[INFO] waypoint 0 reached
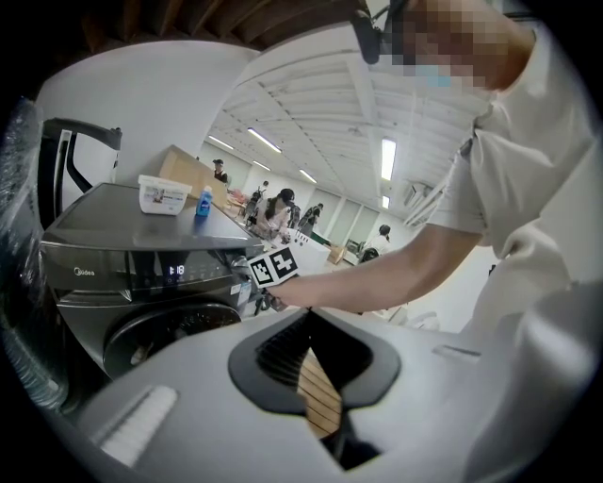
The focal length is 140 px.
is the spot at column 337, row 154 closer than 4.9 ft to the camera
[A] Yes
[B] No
[B]
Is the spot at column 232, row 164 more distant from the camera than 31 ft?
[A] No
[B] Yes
[A]
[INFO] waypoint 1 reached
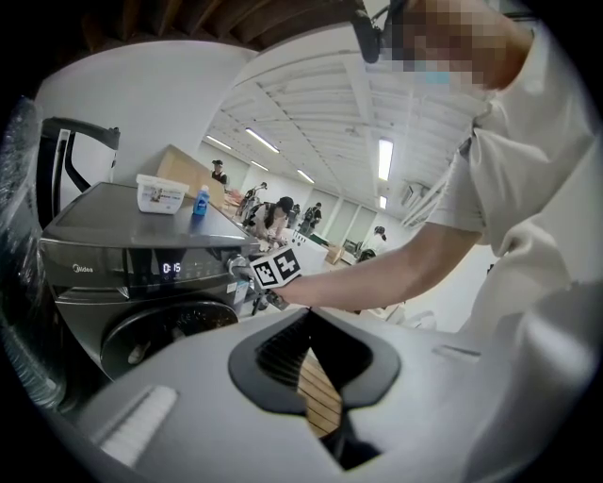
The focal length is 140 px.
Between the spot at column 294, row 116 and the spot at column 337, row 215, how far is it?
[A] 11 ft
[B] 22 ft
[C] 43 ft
[A]
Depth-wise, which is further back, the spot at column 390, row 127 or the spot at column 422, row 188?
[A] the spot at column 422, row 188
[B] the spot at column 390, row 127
[A]
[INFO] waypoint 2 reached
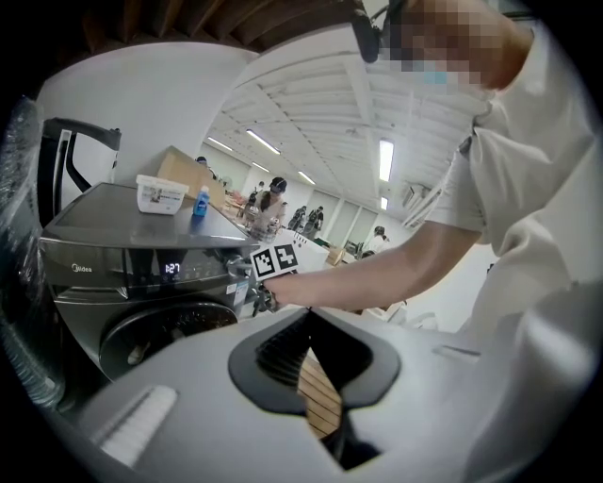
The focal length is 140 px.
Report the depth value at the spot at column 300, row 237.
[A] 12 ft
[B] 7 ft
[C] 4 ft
[A]
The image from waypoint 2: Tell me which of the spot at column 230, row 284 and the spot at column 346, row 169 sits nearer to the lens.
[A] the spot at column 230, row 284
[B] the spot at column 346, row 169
[A]
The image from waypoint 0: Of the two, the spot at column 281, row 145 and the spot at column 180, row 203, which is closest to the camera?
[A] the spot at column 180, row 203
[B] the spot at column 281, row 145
[A]
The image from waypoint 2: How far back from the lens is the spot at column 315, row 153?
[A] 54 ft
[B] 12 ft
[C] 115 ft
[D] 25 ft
[B]
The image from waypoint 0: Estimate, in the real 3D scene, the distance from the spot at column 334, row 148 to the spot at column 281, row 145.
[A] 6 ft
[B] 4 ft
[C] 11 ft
[A]
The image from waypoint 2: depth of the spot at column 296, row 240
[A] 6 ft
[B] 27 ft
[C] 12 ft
[C]
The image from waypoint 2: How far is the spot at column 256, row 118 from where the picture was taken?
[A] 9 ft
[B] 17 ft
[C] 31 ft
[A]
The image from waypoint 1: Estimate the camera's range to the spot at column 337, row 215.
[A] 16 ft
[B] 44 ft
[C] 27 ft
[A]
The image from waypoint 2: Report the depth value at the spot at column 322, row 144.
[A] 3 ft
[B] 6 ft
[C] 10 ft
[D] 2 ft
[C]
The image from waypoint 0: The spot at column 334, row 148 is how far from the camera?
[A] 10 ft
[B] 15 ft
[A]
